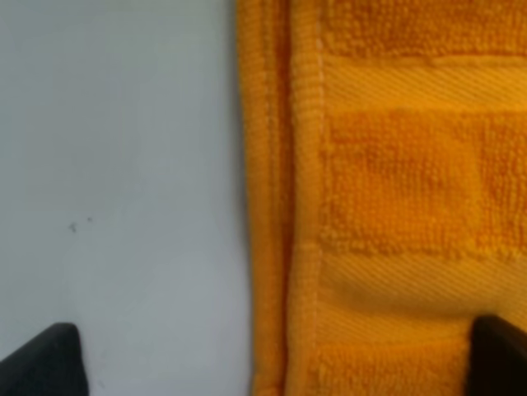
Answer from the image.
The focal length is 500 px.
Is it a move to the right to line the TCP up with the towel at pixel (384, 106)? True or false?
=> True.
